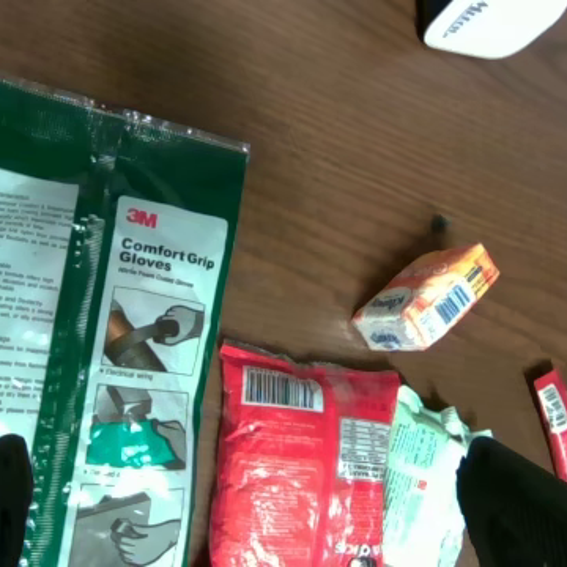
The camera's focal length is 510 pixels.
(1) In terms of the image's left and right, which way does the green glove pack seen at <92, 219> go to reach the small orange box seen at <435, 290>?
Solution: Right
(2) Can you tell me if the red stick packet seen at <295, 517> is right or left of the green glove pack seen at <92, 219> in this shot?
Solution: Right
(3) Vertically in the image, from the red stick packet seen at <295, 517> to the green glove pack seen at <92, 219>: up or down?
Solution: Up
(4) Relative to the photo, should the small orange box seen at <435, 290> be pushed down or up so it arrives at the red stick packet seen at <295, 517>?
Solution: Down
